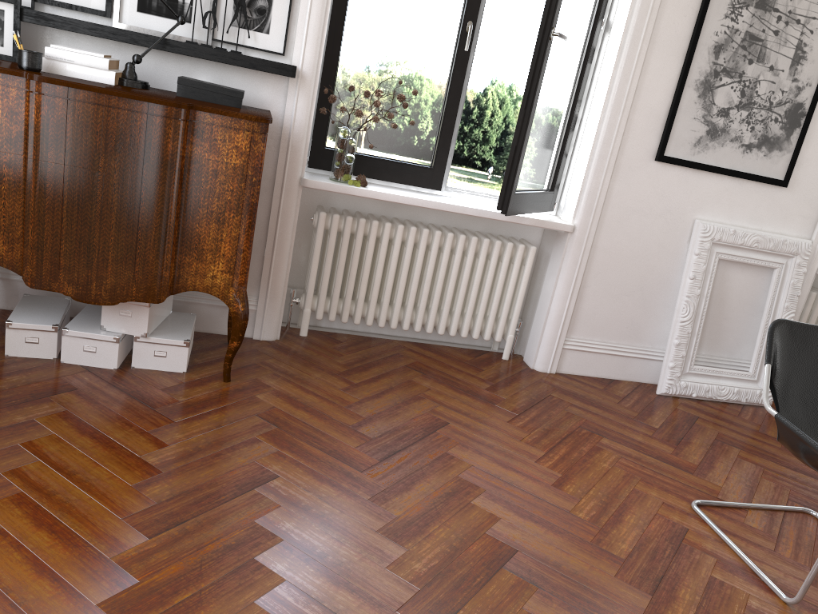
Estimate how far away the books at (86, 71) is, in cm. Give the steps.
Opposite edges: (42, 64), (119, 78)
True size ≈ 32.8 cm
Size in pixels = √((119 − 42)² + (78 − 64)²) = 78 px
Focal length ≈ 710 px
Distance = focal length × true size ÷ size in pixels = 710 × 32.8 ÷ 78 = 298.6 cm
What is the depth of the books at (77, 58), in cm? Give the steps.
Opposite edges: (44, 50), (119, 65)
True size ≈ 31.9 cm
Size in pixels = √((119 − 44)² + (65 − 50)²) = 76 px
Distance = focal length × true size ÷ size in pixels = 710 × 31.9 ÷ 76 = 298.0 cm
